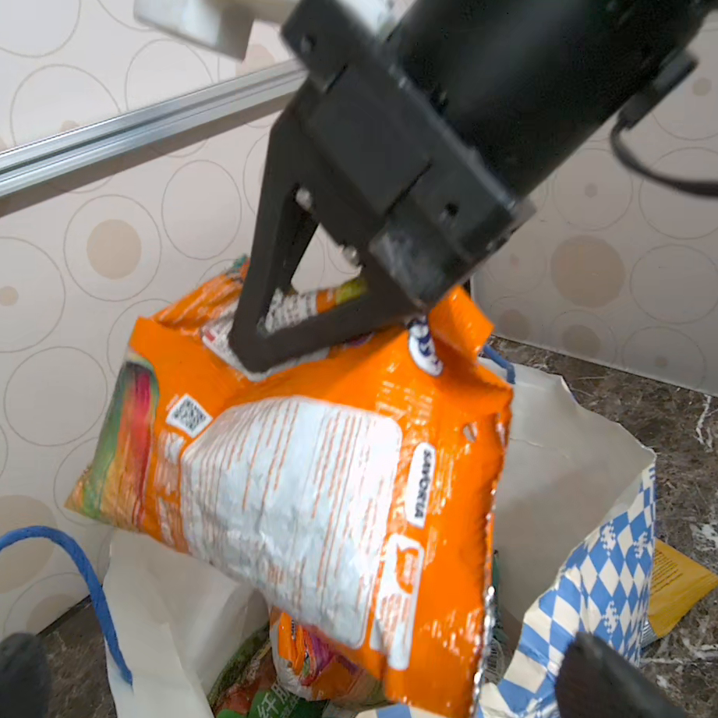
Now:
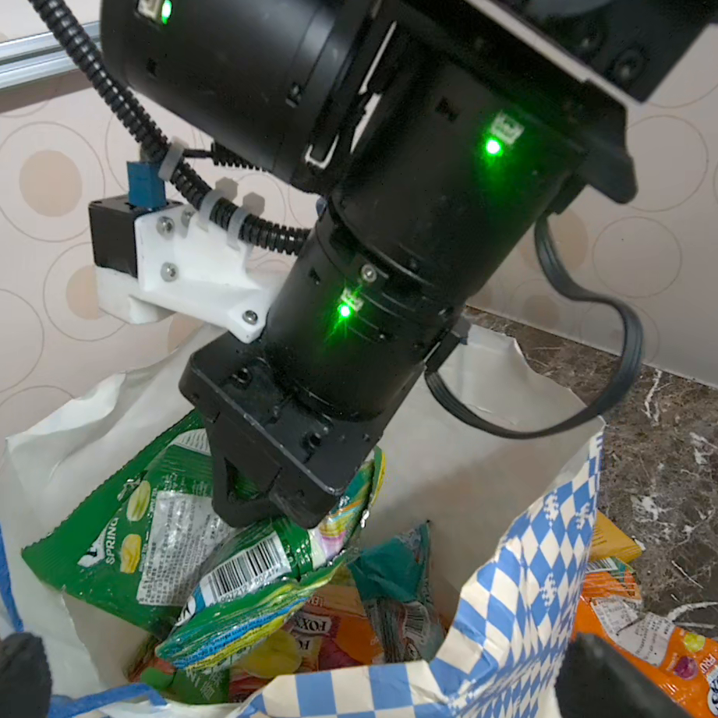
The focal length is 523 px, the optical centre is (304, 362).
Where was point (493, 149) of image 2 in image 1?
moved
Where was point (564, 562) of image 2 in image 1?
[625, 590]
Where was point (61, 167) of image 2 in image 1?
[123, 233]
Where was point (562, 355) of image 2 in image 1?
[606, 384]
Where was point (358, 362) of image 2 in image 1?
moved
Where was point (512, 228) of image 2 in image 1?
moved
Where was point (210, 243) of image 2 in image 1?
moved
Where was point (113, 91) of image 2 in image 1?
moved
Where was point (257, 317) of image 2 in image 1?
moved
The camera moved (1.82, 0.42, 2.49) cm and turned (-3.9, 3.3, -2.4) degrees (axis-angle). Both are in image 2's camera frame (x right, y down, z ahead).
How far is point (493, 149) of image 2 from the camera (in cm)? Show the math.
Same point in image 1: it moved, so can't triangulate
Depth by eye: about 12.7 cm
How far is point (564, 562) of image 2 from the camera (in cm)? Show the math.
Same point in image 1: (625, 590)
Lens distortion: small, but non-square pixels can throw off triangulation
Depth by eye: about 24.4 cm
